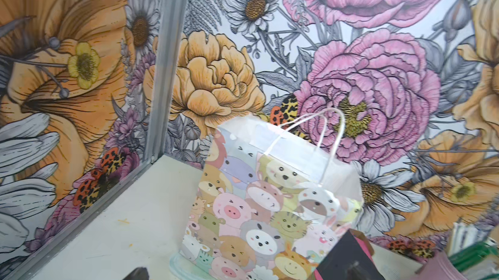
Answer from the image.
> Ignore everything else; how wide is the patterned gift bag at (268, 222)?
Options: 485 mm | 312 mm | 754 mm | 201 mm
201 mm
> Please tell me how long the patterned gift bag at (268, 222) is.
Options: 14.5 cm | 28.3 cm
28.3 cm
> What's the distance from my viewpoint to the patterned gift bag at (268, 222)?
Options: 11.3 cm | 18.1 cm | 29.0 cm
29.0 cm
